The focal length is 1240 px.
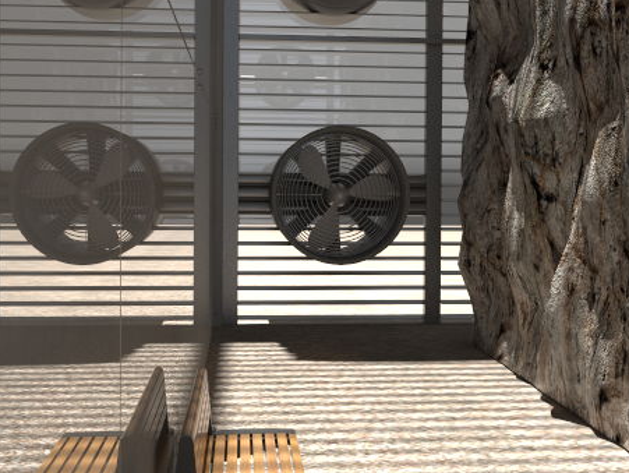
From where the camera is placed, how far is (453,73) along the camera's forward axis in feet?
51.6

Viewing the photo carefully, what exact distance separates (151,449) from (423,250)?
11524mm

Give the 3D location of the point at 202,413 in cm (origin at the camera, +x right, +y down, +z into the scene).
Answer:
(-50, 80, 569)

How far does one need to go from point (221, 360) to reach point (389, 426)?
3.71 metres

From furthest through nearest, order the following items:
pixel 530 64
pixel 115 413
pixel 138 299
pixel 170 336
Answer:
pixel 530 64 > pixel 170 336 > pixel 138 299 > pixel 115 413

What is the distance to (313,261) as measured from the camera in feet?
51.6

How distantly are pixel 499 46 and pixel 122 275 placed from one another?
10.1 meters

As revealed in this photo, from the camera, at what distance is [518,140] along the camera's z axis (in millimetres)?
10349

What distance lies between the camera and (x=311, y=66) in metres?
15.4

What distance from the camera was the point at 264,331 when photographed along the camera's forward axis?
1489 cm

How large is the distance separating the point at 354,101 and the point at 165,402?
35.2 ft

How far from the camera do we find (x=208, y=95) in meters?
11.7

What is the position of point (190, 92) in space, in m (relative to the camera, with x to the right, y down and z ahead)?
(-0.75, -0.88, 7.61)

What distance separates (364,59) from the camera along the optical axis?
15662 mm

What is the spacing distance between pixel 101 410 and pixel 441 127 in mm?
13050

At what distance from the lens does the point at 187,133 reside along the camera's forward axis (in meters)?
7.25

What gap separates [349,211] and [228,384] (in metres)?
4.85

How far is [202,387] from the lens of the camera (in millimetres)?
5973

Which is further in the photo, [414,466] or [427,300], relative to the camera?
[427,300]

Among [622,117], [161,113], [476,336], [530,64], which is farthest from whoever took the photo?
[476,336]

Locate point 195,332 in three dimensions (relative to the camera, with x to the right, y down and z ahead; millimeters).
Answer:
(-830, 676, 8810)

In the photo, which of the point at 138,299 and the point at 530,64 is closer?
the point at 138,299

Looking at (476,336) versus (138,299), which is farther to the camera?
(476,336)
